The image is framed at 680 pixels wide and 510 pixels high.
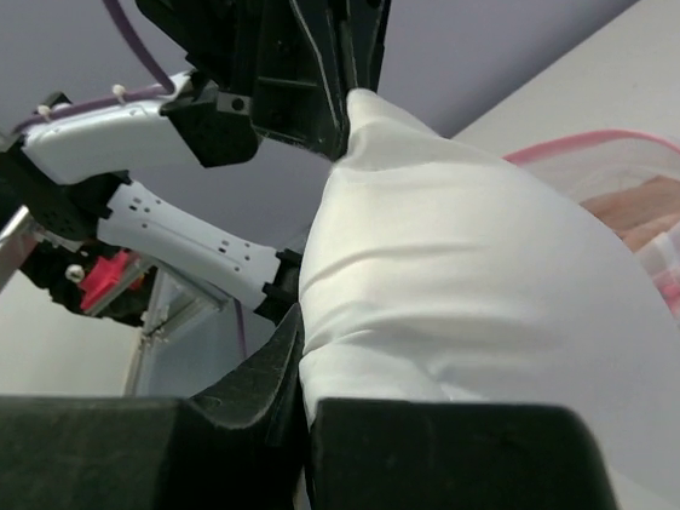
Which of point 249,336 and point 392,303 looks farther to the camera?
point 249,336

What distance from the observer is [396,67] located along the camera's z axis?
74.0cm

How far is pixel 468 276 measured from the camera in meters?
0.113

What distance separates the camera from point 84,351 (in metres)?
2.788

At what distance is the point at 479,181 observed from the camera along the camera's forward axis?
5.28 inches

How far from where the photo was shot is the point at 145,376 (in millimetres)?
985

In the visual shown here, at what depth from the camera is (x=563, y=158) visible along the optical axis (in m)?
0.389

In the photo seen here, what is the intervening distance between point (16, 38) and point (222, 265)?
1.433ft

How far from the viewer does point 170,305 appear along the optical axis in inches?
44.16

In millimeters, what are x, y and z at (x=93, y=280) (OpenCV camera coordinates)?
(-784, 81, 1497)

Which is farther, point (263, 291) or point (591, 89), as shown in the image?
point (591, 89)

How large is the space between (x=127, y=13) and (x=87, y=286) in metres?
1.105

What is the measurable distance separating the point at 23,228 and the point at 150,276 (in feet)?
2.063

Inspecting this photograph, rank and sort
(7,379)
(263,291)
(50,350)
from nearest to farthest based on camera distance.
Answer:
(263,291) → (7,379) → (50,350)

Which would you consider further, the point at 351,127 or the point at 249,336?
the point at 249,336

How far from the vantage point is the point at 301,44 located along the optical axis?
0.206 metres

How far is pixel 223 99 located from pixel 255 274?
326 millimetres

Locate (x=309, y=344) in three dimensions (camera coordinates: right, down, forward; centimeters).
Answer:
(-0.7, 2.0, 10.6)

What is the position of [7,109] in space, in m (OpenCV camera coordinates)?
(-0.482, -0.211, 0.676)

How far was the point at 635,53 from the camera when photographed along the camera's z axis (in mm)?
617

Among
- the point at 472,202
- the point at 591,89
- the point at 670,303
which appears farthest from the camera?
the point at 591,89

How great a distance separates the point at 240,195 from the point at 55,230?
37.8 cm
